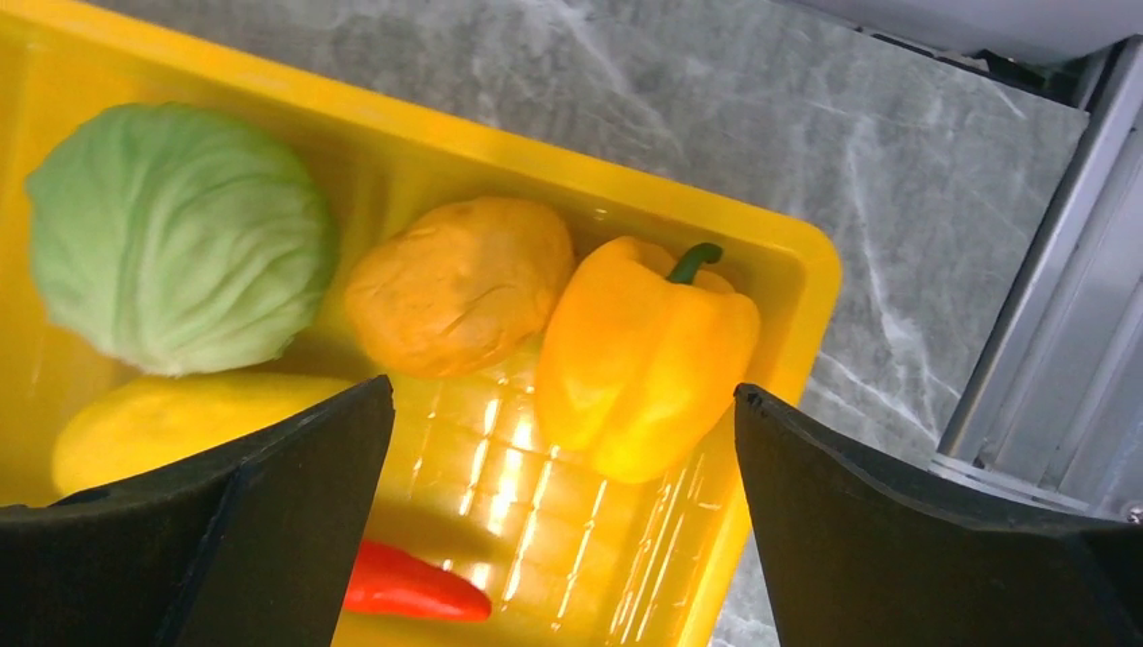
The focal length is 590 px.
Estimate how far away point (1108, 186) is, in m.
0.235
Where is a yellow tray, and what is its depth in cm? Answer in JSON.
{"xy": [601, 560], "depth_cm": 27.1}
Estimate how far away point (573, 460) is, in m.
0.266
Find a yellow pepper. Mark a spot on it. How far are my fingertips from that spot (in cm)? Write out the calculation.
Where the fingertips would meet: pixel (559, 394), depth ≈ 14.9 cm
Yellow pepper: pixel (653, 326), depth ≈ 18.8 cm
Forward = object depth − fingertip depth = 18.8 − 14.9 = 3.9 cm
Right of the fingertips ≈ 2.8 cm
Down from the fingertips ≈ -1.7 cm
Distance = √(forward² + right² + down²) = √(3.9² + 2.8² + (-1.7)²) = 5.1 cm
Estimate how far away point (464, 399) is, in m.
0.267
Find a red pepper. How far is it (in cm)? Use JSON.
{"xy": [398, 585], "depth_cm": 24.1}
